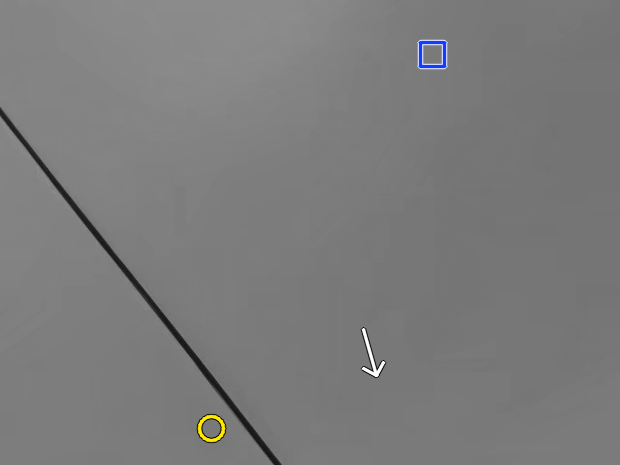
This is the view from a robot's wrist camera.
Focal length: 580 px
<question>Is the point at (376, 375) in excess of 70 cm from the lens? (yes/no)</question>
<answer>No.</answer>
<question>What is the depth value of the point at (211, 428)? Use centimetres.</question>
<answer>29.7 cm.</answer>
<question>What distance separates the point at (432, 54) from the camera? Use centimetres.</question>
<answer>33.3 cm.</answer>
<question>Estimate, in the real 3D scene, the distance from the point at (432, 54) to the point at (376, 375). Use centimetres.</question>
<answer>18.0 cm.</answer>
